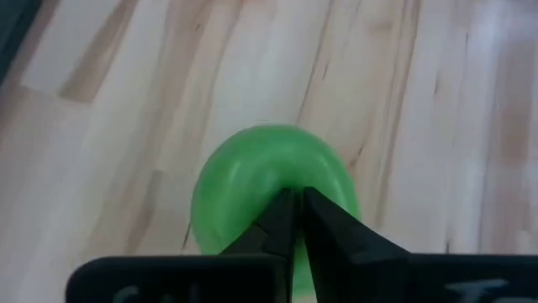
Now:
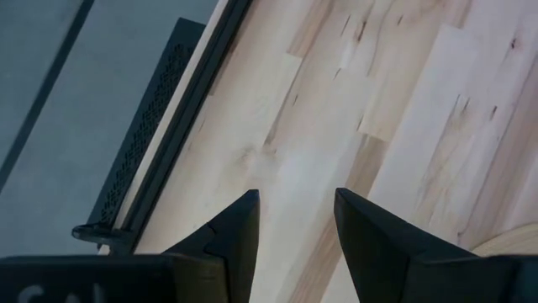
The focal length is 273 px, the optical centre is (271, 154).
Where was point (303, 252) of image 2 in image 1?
out of view
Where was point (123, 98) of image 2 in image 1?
out of view
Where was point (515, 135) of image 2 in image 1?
out of view
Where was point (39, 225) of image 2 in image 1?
out of view
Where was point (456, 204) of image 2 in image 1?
out of view
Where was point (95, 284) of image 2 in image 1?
on the gripper
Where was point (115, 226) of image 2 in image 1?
out of view
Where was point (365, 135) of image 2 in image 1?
out of view
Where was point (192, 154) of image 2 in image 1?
out of view
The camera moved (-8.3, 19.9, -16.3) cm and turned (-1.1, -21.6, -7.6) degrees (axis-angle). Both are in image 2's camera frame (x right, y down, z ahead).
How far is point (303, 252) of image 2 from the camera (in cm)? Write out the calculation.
Match in image 1: out of view, so can't triangulate
Depth by eye ≈ 30.4 cm
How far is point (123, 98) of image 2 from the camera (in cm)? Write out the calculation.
Match in image 1: out of view, so can't triangulate
Depth by eye ≈ 142.4 cm
